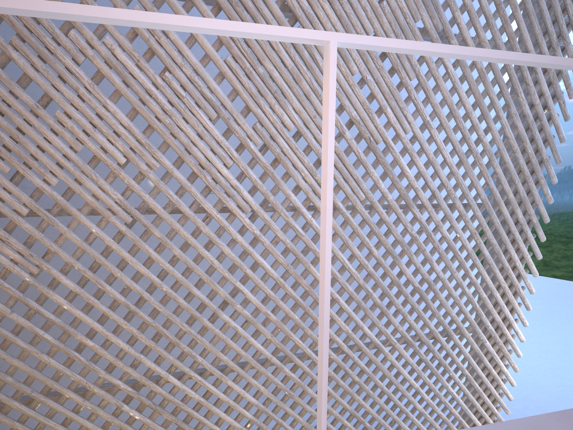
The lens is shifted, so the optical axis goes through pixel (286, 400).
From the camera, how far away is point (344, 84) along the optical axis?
81.5 inches

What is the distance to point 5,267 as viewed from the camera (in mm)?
1818

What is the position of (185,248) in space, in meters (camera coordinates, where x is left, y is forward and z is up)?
(0.46, 2.08, 0.69)

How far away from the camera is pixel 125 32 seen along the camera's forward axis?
2.68 m

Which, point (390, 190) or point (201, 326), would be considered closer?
point (390, 190)

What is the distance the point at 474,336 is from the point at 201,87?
2.19 meters

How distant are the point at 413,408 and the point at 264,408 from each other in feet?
3.75

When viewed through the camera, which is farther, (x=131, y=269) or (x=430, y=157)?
(x=131, y=269)

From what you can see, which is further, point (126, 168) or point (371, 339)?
point (126, 168)

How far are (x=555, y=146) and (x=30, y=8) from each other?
318 centimetres

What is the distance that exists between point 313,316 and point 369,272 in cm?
40

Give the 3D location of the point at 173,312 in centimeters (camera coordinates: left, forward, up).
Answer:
(53, 217, 42)

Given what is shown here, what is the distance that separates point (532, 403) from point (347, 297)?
6.66 ft

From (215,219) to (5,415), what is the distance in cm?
126

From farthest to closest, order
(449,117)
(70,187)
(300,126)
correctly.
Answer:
(449,117) → (300,126) → (70,187)

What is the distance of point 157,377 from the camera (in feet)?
7.60

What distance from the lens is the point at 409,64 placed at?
2.17 m

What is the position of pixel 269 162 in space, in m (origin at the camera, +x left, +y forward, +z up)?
(0.11, 3.20, 1.65)

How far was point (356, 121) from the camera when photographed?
2.16 m

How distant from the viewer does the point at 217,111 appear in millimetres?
1892

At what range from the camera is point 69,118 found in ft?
5.55

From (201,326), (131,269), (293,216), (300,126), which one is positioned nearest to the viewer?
(300,126)

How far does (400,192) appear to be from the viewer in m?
2.40
